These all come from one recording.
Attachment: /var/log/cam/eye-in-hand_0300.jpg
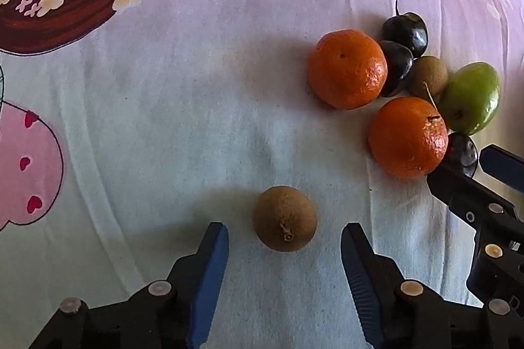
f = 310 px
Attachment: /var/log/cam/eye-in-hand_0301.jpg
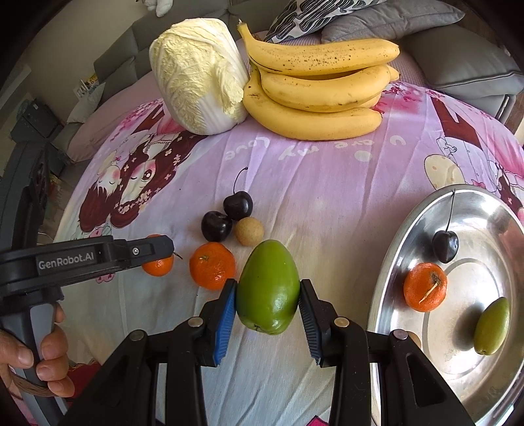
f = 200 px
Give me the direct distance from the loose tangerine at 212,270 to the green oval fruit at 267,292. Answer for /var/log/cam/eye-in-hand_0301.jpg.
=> 6.9 centimeters
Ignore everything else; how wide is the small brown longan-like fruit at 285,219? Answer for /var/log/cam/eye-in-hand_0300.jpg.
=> 2.6 centimeters
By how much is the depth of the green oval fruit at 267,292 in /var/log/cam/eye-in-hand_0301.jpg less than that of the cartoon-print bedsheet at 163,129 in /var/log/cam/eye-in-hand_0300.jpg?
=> 2.4 centimeters
